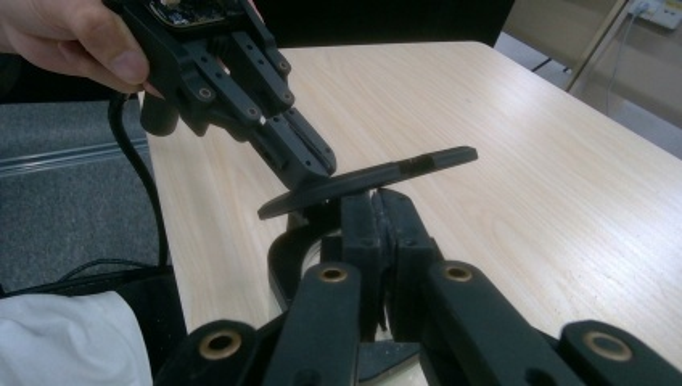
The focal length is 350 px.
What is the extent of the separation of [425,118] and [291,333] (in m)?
0.399

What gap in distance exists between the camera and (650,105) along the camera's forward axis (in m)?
1.138

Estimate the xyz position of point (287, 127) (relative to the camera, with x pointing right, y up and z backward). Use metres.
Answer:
(-0.026, 0.032, -0.173)

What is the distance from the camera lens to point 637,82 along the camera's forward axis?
3.774ft

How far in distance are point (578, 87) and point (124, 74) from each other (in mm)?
1550

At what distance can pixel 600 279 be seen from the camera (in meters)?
0.283

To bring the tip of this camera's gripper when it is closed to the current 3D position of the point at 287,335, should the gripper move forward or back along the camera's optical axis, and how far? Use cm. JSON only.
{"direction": "back", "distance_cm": 5.9}

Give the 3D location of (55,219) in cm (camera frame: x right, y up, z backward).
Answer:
(-82.5, -7.8, -100.5)

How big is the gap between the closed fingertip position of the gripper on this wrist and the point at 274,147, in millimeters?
78

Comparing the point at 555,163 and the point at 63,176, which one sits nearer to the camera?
the point at 555,163

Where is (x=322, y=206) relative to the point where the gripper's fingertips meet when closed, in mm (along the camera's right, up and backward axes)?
(-17, 0, -51)

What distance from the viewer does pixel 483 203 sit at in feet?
1.077

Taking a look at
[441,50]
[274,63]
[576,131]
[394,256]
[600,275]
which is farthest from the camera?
[441,50]

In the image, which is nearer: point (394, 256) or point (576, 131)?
point (394, 256)

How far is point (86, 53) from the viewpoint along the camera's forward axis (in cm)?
18.9

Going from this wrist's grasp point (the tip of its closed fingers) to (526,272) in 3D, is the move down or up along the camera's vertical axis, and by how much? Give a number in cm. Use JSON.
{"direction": "down", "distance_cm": 5.7}

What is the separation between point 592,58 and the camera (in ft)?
4.009

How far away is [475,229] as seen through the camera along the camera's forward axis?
303mm

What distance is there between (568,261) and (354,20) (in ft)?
2.822

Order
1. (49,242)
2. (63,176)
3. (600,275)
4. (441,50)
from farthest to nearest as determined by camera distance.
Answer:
1. (63,176)
2. (49,242)
3. (441,50)
4. (600,275)

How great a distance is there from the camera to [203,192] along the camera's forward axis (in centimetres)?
28.9

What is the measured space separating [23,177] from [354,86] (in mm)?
1210

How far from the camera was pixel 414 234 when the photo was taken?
79 millimetres

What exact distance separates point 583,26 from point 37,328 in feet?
5.154

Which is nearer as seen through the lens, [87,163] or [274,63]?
[274,63]

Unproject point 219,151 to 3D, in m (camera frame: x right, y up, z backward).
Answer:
(-0.113, 0.038, -0.326)

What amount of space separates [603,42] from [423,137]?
1203 mm
